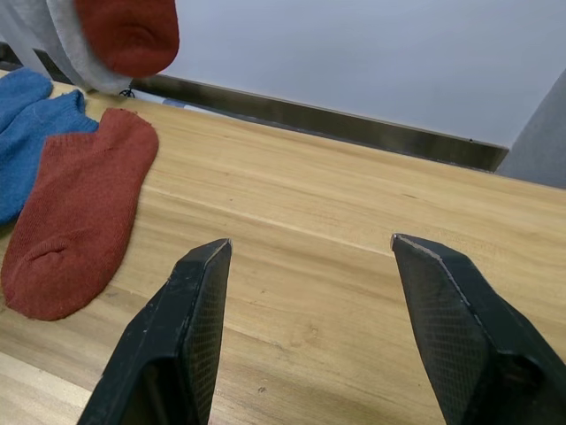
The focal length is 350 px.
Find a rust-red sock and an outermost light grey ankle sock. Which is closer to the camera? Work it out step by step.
Rust-red sock: at (69, 239), depth: about 22.6 cm
Outermost light grey ankle sock: at (107, 81), depth: about 34.6 cm
Comparison: 22.6 < 34.6
Answer: rust-red sock
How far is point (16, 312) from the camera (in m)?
0.217
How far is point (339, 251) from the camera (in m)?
0.237
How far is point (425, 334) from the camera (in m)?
0.082
